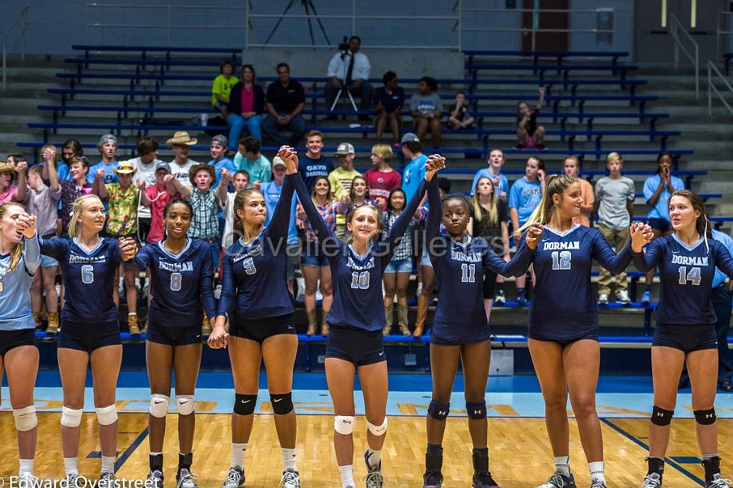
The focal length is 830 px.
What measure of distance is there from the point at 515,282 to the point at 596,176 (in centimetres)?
298

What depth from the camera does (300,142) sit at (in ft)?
41.7

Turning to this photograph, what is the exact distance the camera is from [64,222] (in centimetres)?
926

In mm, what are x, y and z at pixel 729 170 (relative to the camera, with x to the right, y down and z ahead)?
(5737, -1160, 13118)

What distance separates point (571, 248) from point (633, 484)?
1644mm

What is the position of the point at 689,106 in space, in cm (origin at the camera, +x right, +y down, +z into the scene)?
(575, -244, 1477)

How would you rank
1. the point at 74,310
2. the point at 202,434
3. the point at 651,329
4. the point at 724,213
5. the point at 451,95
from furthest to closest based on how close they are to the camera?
the point at 451,95, the point at 724,213, the point at 651,329, the point at 202,434, the point at 74,310

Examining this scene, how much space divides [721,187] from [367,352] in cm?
932

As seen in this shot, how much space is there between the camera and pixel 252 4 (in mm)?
16172

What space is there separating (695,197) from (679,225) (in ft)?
0.71

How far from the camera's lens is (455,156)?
1354 cm

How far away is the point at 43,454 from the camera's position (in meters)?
5.93

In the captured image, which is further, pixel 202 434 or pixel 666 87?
pixel 666 87

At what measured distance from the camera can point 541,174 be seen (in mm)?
9819

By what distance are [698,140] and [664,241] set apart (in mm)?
9415

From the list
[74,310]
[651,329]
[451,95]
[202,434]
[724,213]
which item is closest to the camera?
[74,310]

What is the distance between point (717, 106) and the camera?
48.8 ft

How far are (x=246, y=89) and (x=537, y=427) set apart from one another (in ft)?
24.9

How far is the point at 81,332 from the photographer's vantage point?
5.08 metres

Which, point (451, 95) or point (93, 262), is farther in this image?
point (451, 95)

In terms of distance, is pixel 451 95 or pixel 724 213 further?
pixel 451 95

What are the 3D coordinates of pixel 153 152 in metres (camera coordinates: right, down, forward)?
(-2.49, -1.07, 9.69)

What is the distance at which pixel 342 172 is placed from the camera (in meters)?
9.96
